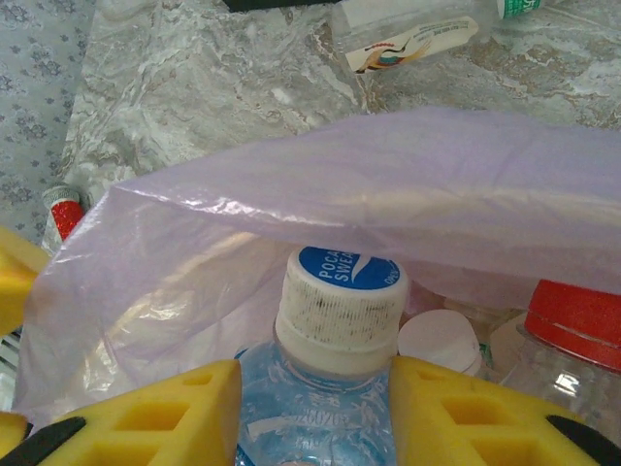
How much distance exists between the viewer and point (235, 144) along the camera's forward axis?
18.97 inches

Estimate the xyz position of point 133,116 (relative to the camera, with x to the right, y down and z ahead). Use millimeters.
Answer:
(-275, -181, 581)

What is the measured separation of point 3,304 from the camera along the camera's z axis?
9.6 centimetres

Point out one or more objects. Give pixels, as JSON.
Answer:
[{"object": "bin", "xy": [320, 184]}, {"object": "clear bottle", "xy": [334, 311]}, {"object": "pink-lilac bag", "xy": [388, 184]}]

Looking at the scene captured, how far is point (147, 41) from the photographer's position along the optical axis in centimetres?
58.5

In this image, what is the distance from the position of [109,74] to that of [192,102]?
213mm

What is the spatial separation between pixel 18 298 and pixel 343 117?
1.207 feet

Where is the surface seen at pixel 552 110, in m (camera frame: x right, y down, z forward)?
(0.208, -0.107, 0.324)

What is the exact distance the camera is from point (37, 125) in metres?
0.67

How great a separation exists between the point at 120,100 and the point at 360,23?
427mm

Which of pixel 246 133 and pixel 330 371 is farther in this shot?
pixel 246 133

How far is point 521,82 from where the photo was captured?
0.34 m

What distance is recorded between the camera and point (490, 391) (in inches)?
2.79

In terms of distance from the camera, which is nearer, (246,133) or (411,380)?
(411,380)

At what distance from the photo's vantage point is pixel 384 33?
1.131ft

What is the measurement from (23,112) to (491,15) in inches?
28.56

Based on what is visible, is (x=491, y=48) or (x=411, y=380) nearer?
(x=411, y=380)

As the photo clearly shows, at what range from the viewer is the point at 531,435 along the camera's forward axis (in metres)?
0.06
